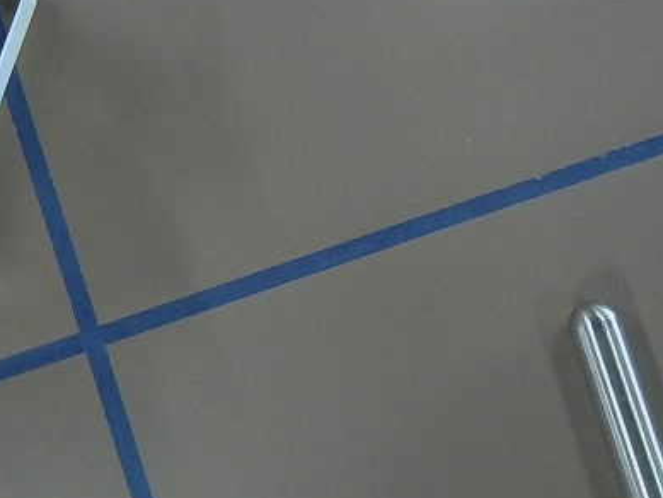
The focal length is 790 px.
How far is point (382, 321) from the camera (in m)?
0.389
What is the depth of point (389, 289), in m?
0.390
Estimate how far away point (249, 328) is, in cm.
39.0
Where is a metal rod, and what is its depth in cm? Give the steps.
Position in the image: (599, 333)
Edges: (611, 444), (654, 429)
Size in pixels = √((654 - 611)² + (444 - 429)²) = 46 px
True size ≈ 2.2 cm
Distance = focal length · true size / size in pixels = 790 · 2.2 / 46 = 37.8 cm
